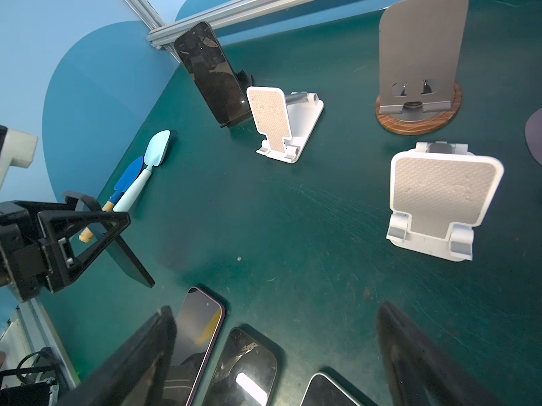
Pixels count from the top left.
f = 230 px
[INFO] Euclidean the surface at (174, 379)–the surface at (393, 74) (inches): 16.6
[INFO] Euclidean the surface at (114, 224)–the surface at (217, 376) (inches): 7.9
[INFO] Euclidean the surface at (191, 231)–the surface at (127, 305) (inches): 6.1
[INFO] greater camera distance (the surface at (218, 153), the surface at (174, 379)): surface at (218, 153)
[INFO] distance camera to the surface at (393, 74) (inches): 9.3
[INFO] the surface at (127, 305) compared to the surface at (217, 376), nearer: surface at (217, 376)
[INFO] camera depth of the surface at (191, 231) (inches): 15.2
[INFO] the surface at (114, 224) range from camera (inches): 10.3
